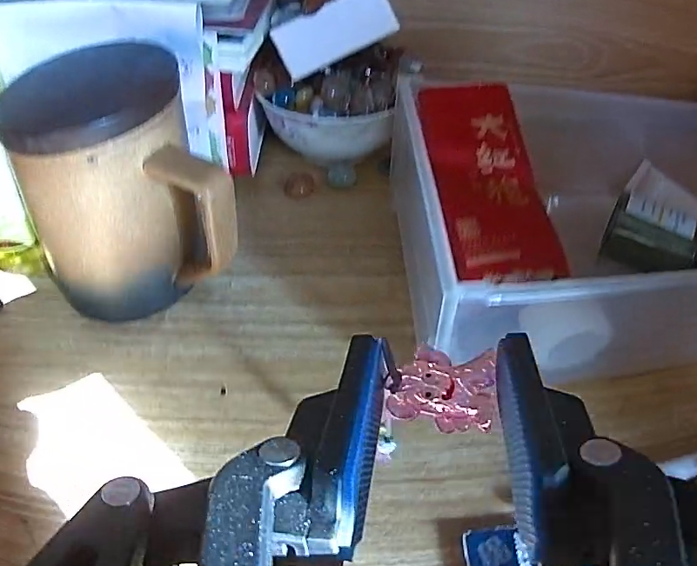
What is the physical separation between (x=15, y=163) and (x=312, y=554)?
0.193 m

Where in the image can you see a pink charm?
[442, 400]

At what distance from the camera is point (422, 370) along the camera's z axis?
13.1 centimetres

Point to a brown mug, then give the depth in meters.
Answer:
(113,187), 0.199 meters

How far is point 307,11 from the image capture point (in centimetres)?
26.6

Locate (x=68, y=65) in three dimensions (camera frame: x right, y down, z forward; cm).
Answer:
(-13.7, -9.5, 21.2)

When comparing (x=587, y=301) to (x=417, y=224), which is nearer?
(x=587, y=301)

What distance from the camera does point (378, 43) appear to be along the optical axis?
361mm

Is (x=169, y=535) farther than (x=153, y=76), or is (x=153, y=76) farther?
(x=153, y=76)

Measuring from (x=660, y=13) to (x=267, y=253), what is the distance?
0.357 m

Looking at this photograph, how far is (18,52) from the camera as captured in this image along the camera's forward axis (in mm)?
212

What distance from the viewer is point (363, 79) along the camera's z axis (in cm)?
31.5

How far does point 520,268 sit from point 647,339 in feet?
0.225

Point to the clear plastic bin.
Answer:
(668, 319)

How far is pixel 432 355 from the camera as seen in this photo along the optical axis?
133 mm

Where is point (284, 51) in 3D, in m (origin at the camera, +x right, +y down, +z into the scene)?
(-0.041, -0.134, 0.293)

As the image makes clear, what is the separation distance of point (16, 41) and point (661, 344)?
344mm

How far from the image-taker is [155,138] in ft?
0.661

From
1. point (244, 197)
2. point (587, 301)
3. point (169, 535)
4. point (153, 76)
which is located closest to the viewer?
point (169, 535)

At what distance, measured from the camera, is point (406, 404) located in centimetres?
12.8
